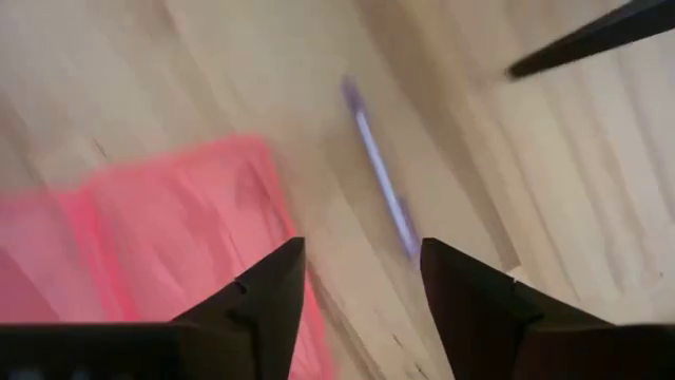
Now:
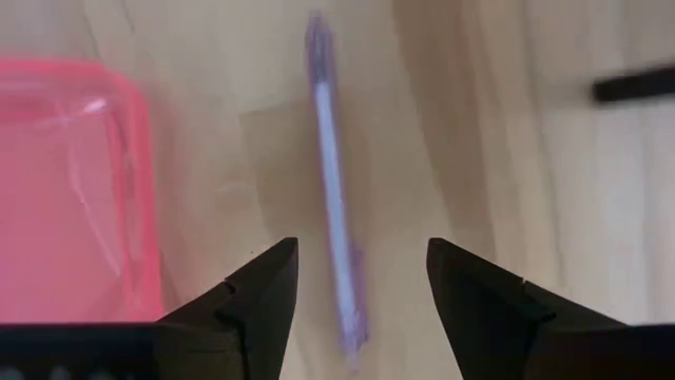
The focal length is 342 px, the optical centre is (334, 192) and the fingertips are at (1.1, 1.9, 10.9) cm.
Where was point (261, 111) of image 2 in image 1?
[328, 136]
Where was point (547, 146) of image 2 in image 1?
[492, 110]
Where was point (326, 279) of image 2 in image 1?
[389, 221]
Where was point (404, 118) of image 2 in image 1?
[408, 115]
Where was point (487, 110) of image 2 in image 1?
[451, 97]
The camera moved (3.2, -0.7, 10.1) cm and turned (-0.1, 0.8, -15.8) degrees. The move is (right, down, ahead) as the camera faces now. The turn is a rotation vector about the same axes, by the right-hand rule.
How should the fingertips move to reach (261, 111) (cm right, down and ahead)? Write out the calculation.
Same point in image 1: (328, 136)
Lens distortion: small
Corrected for the turn = (328, 136) rotated by (0.1, -0.8, 15.8) degrees = (339, 135)
Disparity in x = 339 - 261 = 78 px
Pixels from centre = 339 - 334 = 5 px
Depth = (focal length × move right - pixels from centre × move ahead) / disparity = (342 × 3.2 - 5 × 10.1) / 78 = (1094.4 - 50.5) / 78 = 1043.9 / 78 = 13.4 cm
Right of the camera = (x - centre x) × depth / focal length = (261 - 334) × 13.4 / 342 = -2.9 cm
Down from the camera = (y - centre y) × depth / focal length = (111 - 192) × 13.4 / 342 = -3.2 cm
Offset = (right, down, depth) - fingertips = (-2.9, -3.2, 13.4) - (1.1, 1.9, 10.9) = (-4.0, -5.1, 2.5) cm
Would closing now pinch that exact spot? no
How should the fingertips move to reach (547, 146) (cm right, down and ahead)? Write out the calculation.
Same point in image 1: (492, 110)
Lens distortion: small
Corrected for the turn = (492, 110) rotated by (0.1, -0.8, 15.8) degrees = (503, 155)
Disparity in x = 503 - 547 = -44 px
Pixels from centre = 503 - 334 = 169 px
Depth = (focal length × move right - pixels from centre × move ahead) / disparity = (342 × 3.2 - 169 × 10.1) / (-44) = (1094.4 - 1706.9) / (-44) = -612.5 / (-44) = 13.9 cm
Right of the camera = (x - centre x) × depth / focal length = (547 - 334) × 13.9 / 342 = 8.7 cm
Down from the camera = (y - centre y) × depth / focal length = (146 - 192) × 13.9 / 342 = -1.9 cm
Offset = (right, down, depth) - fingertips = (8.7, -1.9, 13.9) - (1.1, 1.9, 10.9) = (7.6, -3.8, 3.0) cm
Would closing now pinch that exact spot? no
